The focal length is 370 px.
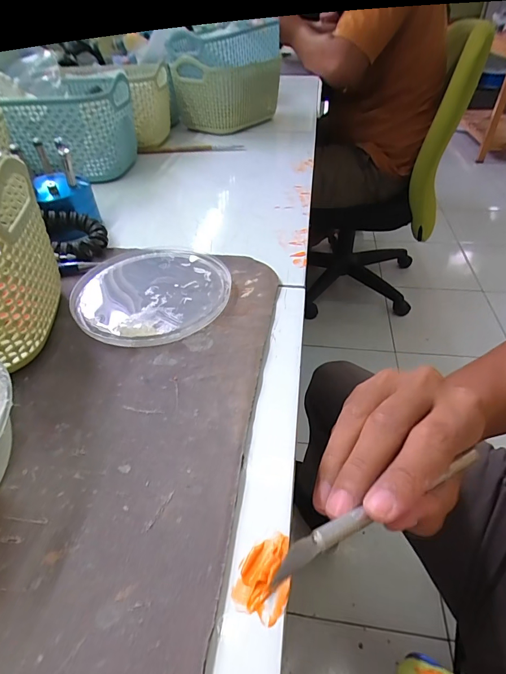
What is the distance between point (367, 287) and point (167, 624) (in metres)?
1.472

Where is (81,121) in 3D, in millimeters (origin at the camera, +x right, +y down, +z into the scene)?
(-168, -211, 363)

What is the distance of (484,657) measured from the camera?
0.360m

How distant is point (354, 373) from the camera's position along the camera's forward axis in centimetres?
60.3

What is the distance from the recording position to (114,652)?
0.117 m

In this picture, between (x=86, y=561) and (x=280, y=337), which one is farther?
(x=280, y=337)

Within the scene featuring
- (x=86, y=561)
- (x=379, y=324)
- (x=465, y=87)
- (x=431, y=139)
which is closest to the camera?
(x=86, y=561)

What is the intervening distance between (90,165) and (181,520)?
38.7 cm

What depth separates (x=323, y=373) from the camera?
2.004 feet

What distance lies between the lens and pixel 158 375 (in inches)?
7.92

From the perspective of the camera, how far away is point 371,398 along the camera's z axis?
19.7 centimetres

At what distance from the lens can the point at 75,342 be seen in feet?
0.731

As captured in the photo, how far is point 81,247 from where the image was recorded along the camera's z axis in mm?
284

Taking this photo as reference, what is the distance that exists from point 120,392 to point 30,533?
70 mm

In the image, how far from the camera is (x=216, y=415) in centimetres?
18.2

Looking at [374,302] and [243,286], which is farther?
[374,302]

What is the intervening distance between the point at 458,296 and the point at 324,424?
1.178m

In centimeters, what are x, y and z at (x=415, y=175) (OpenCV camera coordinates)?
(47.1, -46.7, 107.3)

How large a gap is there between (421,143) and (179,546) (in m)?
1.207

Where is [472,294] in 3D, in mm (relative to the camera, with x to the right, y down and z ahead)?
(899, -174, 1516)

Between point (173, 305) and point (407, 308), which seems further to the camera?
point (407, 308)

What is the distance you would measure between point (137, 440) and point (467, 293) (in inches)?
65.45

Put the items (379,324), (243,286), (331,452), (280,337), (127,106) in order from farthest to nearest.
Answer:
(379,324), (127,106), (243,286), (280,337), (331,452)
